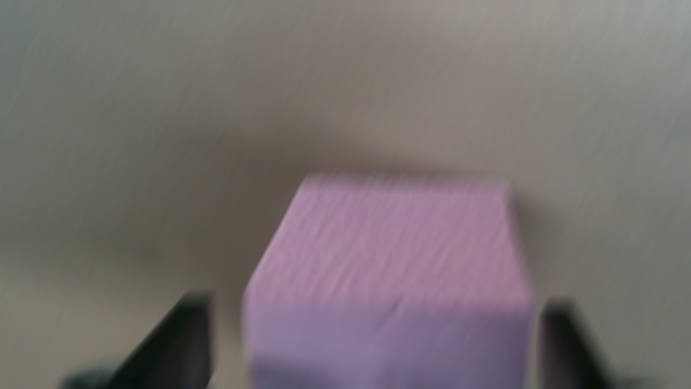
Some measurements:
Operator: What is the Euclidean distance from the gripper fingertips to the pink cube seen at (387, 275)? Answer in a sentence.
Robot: The pink cube seen at (387, 275) is located 5.0 centimeters from the end effector's fingertips.
